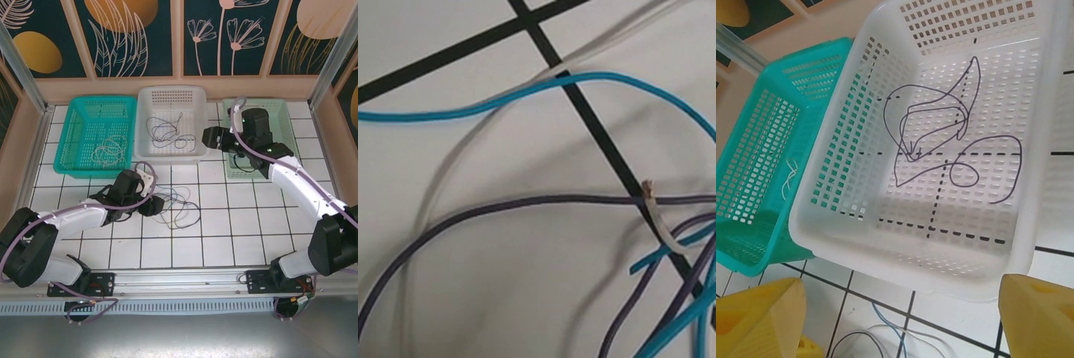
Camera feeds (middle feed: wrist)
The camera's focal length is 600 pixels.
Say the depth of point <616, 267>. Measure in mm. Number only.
144

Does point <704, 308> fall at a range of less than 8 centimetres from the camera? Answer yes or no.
no

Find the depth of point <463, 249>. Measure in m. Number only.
0.138

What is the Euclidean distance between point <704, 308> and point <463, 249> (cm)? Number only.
5.9

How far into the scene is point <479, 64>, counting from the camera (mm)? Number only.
151

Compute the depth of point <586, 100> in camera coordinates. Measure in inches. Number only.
6.1

